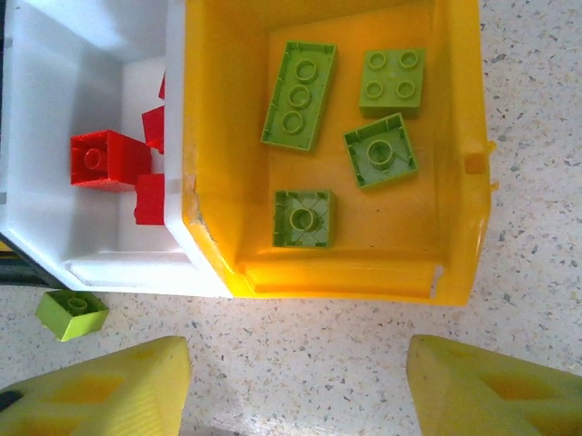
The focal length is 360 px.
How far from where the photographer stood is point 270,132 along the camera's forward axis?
216 mm

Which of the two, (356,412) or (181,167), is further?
(356,412)

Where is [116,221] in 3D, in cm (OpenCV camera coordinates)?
(-12.9, 0.0, 26.0)

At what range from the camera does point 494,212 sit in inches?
7.38

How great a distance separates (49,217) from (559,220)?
28.3 centimetres

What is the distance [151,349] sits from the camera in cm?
8.1

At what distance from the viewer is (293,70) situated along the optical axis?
0.215m

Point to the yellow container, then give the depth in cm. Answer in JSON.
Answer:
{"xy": [364, 282], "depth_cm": 16.9}

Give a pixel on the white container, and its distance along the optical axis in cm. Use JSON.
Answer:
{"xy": [119, 267], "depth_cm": 20.9}

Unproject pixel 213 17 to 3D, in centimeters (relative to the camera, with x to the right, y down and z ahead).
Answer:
(-3.7, -9.6, 16.6)

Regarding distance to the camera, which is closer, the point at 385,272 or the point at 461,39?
the point at 461,39

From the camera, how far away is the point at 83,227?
0.768ft

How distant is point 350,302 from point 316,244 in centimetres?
4.3

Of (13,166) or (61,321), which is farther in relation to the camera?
(61,321)

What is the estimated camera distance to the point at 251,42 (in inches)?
8.04

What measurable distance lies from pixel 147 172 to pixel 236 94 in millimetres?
98

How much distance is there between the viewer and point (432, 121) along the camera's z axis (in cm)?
19.2

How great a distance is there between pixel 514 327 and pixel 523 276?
0.027 m

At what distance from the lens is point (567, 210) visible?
0.177 metres
